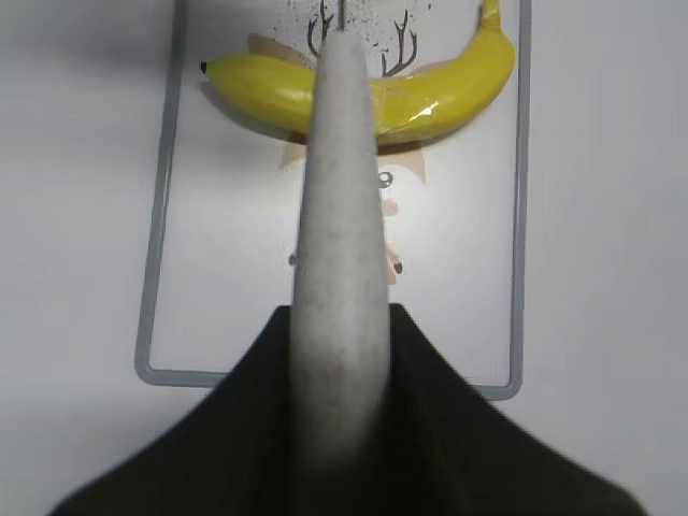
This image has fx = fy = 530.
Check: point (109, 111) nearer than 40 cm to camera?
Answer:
yep
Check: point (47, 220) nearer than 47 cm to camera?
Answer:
yep
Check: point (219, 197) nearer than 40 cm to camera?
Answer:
yep
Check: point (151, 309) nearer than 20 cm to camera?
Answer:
nope
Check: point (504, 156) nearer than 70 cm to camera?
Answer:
yep
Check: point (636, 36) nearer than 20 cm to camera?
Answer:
nope
